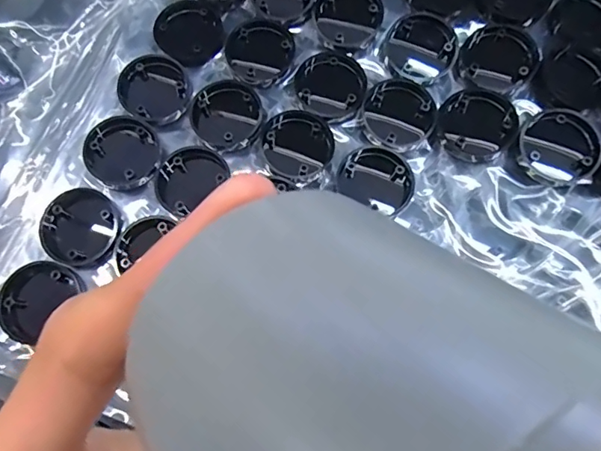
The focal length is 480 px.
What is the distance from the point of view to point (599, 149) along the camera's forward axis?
198 mm

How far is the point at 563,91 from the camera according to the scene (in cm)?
20.4

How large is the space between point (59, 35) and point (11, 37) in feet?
0.069

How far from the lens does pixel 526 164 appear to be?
199 millimetres

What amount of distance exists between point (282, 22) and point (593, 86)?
0.135 m

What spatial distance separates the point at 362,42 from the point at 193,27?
0.253ft

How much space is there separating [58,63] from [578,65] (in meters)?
0.226

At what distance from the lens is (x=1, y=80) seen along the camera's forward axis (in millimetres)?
194

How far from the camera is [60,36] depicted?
205 mm

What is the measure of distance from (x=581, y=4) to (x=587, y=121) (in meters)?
0.056

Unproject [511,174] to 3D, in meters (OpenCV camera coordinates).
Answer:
(0.084, -0.021, 0.201)

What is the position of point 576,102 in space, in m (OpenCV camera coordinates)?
(0.112, -0.051, 0.203)

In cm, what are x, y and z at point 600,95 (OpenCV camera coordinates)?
(12.3, -5.4, 20.6)

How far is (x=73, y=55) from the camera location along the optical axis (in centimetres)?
21.1

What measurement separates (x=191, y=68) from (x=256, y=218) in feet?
0.503

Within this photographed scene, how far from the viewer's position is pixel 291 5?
216mm

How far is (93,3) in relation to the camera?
0.720ft

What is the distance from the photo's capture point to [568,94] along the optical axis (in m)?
0.204
